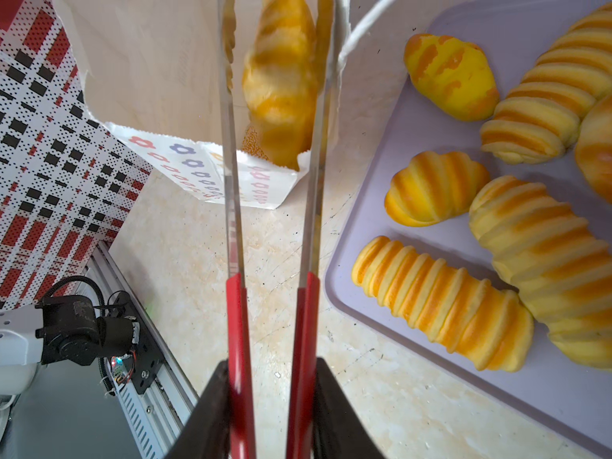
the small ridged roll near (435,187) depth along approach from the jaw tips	172mm.
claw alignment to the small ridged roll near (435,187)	Right by 154mm / up by 10mm.
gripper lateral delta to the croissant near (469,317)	Right by 158mm.
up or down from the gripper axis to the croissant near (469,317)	Down.
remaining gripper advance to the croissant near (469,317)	94mm.
